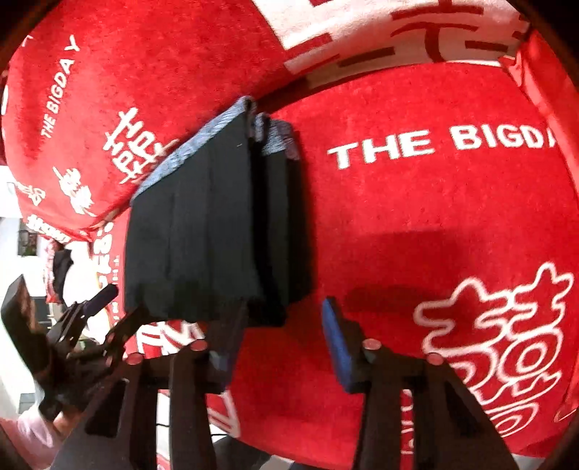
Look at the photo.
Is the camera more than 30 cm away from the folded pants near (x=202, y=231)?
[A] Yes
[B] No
B
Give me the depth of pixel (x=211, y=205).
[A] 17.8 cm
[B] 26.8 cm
A
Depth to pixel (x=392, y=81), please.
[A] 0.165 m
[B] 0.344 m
A
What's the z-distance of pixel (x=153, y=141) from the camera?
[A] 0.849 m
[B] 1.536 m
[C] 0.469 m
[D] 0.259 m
D
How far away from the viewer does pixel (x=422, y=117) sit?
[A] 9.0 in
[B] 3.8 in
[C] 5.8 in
C
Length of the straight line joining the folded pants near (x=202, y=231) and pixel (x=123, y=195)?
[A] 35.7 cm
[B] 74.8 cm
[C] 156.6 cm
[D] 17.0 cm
A
